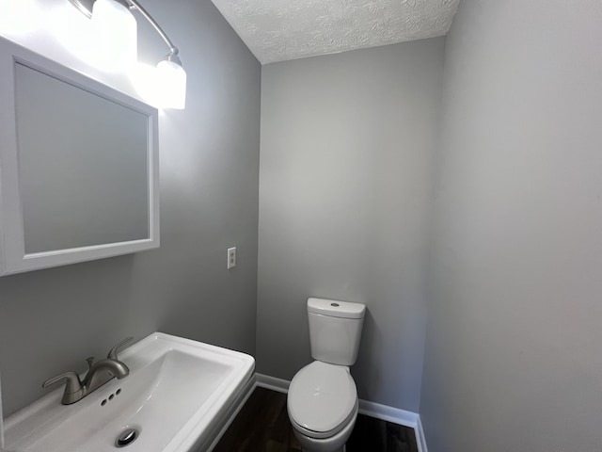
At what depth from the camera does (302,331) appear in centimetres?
168

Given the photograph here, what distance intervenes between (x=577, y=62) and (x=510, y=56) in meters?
0.31

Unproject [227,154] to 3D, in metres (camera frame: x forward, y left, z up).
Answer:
(1.34, 0.45, 0.43)

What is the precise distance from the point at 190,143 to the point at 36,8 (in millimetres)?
554

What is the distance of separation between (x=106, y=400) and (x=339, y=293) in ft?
4.13

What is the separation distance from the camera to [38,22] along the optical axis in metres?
0.57

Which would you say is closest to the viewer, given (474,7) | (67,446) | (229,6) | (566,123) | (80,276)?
(566,123)

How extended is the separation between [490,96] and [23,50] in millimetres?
1308

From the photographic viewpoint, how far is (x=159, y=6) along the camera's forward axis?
883mm

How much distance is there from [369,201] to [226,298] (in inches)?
44.7

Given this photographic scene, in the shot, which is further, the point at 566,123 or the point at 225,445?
the point at 225,445

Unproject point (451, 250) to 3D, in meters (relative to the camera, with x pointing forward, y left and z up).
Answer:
(1.06, -0.72, -0.12)

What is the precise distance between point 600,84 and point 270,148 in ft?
5.03

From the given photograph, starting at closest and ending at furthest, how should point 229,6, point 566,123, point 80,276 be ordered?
point 566,123 < point 80,276 < point 229,6

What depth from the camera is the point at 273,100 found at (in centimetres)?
164

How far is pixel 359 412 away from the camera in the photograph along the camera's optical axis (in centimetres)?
158

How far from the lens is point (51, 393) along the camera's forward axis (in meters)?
0.64

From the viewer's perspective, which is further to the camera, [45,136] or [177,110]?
[177,110]

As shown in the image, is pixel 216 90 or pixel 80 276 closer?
pixel 80 276

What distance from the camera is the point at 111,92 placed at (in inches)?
26.6

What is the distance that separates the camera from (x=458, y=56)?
1.09 m

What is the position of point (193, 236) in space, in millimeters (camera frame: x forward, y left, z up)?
(1129, 554, -56)

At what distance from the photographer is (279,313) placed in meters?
1.72
